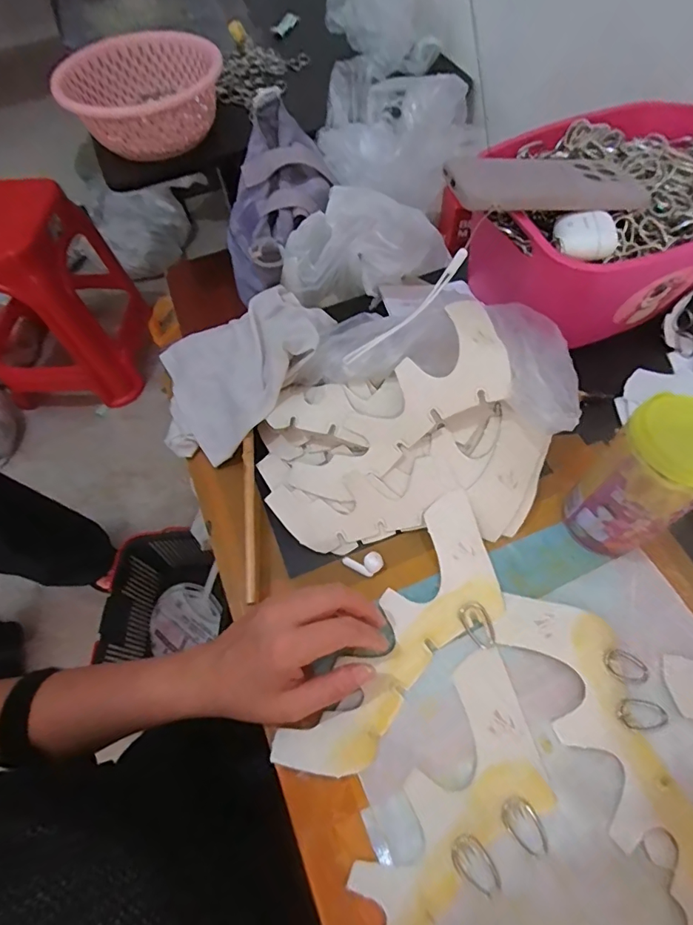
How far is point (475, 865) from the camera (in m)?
0.288
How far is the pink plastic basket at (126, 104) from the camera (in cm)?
69.4
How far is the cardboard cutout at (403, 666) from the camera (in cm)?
35.4
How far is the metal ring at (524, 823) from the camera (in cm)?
29.6
